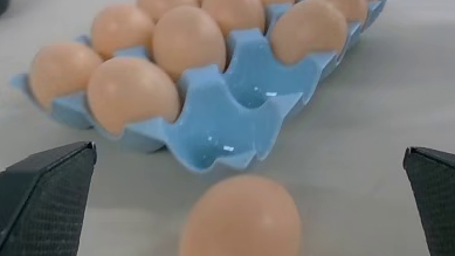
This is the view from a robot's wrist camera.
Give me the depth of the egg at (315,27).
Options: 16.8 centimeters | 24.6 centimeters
24.6 centimeters

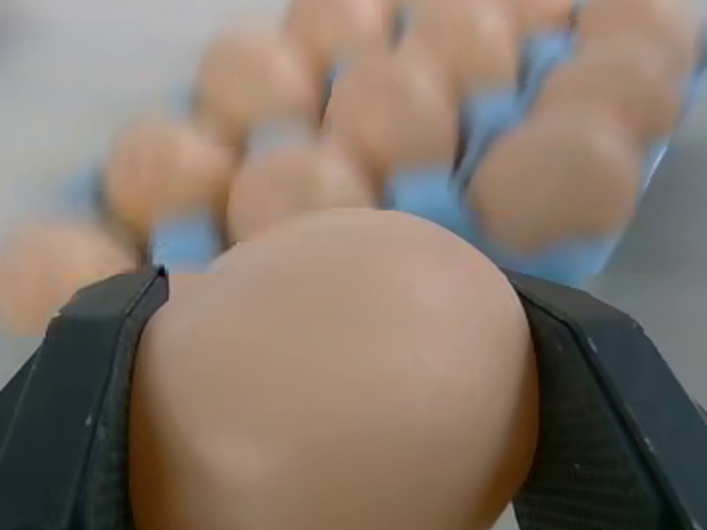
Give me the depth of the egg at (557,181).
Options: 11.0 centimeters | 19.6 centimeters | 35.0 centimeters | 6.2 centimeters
19.6 centimeters

